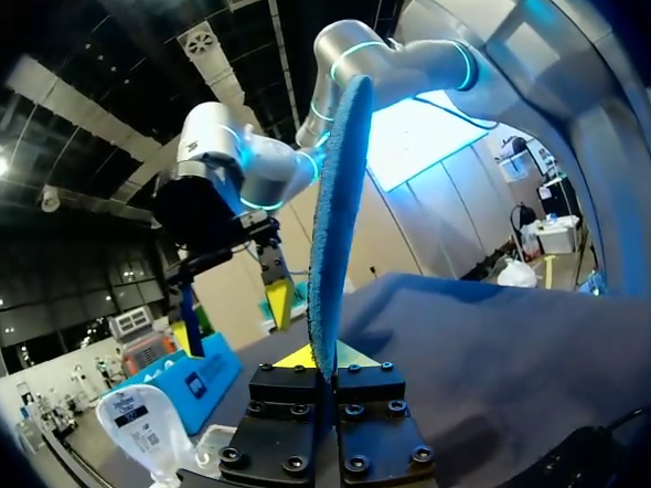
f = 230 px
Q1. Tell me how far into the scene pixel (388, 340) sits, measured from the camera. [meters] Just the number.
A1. 0.394

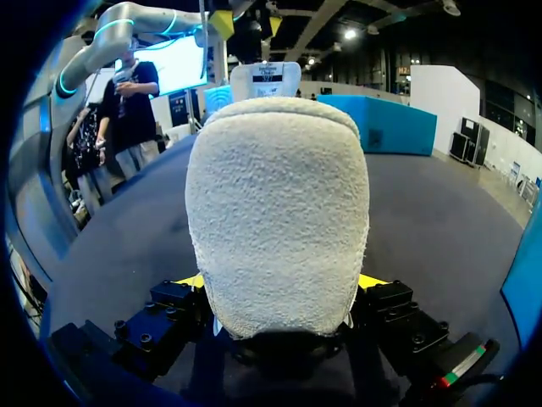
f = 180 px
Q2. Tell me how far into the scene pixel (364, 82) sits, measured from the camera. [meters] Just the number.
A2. 4.995

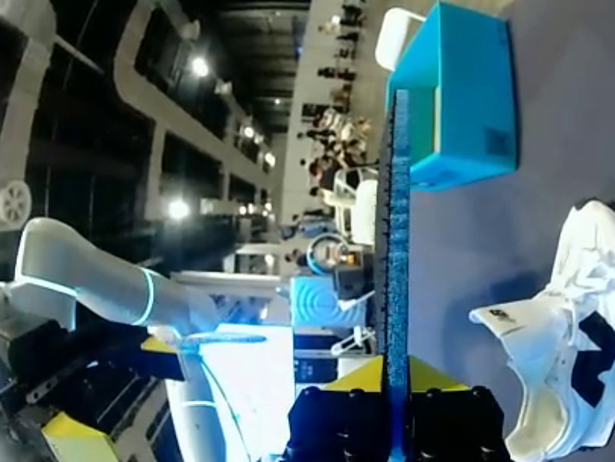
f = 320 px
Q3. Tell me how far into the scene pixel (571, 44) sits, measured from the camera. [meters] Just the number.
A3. 0.264

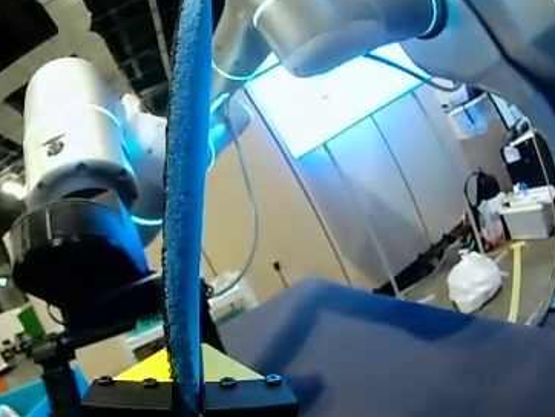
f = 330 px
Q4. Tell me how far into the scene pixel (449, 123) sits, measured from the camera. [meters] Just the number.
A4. 2.598

